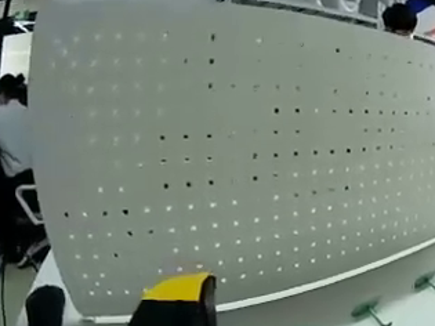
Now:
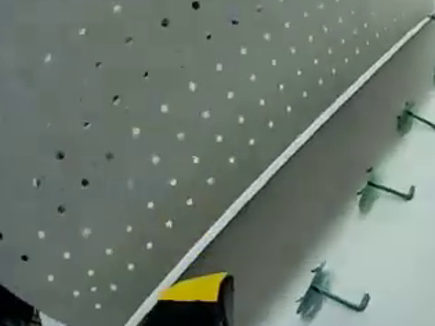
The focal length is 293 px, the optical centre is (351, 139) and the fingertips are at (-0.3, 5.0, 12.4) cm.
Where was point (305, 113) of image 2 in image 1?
[308, 274]
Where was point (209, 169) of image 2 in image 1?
[225, 273]
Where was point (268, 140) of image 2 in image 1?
[274, 278]
